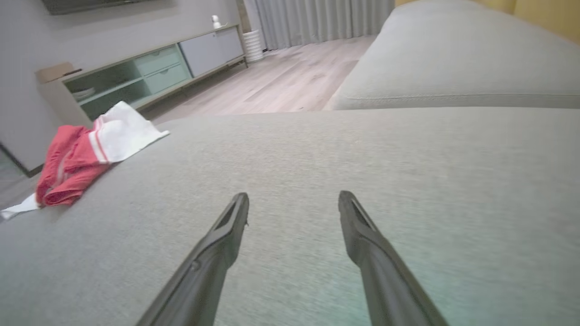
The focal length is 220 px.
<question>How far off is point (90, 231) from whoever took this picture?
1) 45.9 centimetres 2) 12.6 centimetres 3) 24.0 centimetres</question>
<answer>3) 24.0 centimetres</answer>
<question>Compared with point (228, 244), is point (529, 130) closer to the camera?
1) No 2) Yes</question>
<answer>1) No</answer>
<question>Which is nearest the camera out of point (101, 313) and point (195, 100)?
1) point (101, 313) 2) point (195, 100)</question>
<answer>1) point (101, 313)</answer>
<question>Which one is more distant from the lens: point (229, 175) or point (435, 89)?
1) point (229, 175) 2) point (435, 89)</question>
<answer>2) point (435, 89)</answer>
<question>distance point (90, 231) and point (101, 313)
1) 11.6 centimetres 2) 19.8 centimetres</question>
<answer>1) 11.6 centimetres</answer>
